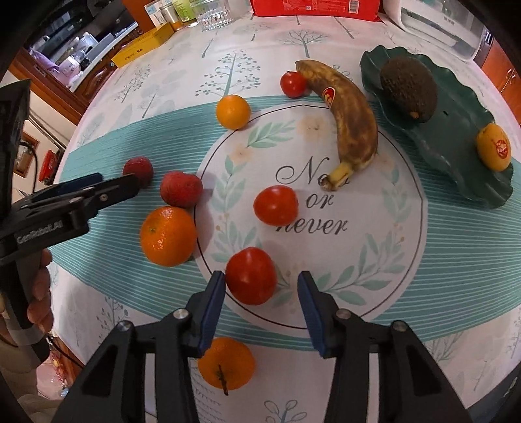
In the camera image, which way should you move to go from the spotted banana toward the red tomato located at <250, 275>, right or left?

left

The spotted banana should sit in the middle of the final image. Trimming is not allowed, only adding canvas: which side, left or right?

right

